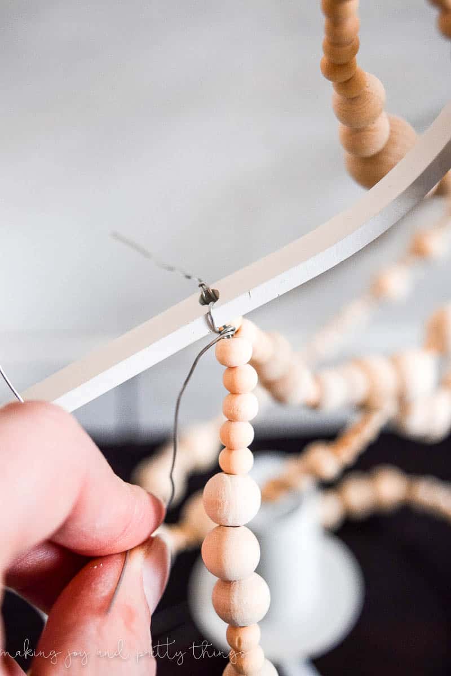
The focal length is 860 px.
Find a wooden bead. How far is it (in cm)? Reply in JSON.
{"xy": [384, 156], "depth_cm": 21.9}
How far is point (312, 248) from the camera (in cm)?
18.8
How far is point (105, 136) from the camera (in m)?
0.305
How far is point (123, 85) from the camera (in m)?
0.290
